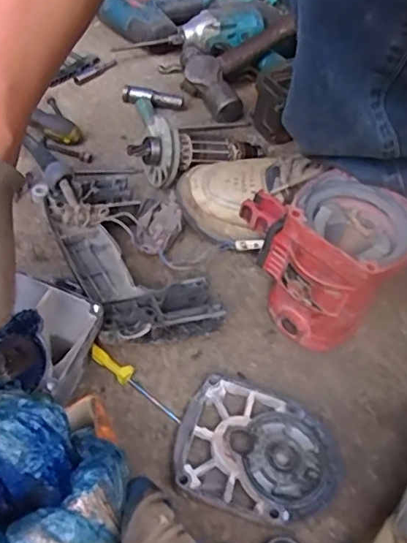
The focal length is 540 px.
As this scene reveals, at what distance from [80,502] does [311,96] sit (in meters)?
0.27

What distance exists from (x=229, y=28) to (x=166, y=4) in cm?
11.7

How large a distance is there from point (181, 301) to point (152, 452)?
12.5 cm

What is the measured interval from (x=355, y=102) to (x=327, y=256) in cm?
11.1

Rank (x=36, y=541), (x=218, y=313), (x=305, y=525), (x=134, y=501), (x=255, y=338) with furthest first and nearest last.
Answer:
(x=255, y=338)
(x=218, y=313)
(x=305, y=525)
(x=134, y=501)
(x=36, y=541)

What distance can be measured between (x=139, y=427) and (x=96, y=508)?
176 mm

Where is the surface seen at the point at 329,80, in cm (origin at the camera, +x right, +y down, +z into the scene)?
(8.0, -12.2, 33.9)

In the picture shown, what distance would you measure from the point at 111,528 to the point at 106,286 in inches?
9.22

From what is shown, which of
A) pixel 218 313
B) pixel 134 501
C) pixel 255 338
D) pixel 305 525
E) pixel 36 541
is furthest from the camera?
pixel 255 338

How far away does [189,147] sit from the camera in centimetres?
57.3

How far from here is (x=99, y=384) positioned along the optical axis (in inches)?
18.08

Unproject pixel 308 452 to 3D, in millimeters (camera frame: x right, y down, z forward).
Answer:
(77, 132, 429)

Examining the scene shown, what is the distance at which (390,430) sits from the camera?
0.47 meters

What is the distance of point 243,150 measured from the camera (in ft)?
2.02

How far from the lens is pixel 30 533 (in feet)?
0.84

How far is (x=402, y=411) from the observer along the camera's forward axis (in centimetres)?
48.0

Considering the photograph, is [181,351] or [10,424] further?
[181,351]

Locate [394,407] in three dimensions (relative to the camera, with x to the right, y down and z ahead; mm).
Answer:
(158, 111, 481)

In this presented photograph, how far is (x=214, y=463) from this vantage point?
417 mm

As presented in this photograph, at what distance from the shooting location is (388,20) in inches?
11.70

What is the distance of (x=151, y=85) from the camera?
707 millimetres

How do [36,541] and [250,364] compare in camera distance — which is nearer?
[36,541]

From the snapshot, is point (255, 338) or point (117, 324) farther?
point (255, 338)
